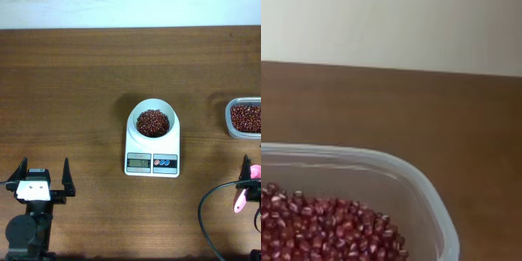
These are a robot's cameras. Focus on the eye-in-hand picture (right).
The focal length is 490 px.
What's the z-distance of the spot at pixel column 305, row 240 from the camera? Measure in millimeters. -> 286 millimeters
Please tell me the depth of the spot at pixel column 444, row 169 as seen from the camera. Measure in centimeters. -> 47.1 centimeters
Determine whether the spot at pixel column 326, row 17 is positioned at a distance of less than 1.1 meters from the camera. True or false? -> true
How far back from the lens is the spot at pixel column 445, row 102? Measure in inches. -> 23.5 inches
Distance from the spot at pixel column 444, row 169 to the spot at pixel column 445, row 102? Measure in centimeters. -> 14.4 centimeters
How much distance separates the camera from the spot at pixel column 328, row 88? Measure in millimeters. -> 571 millimeters
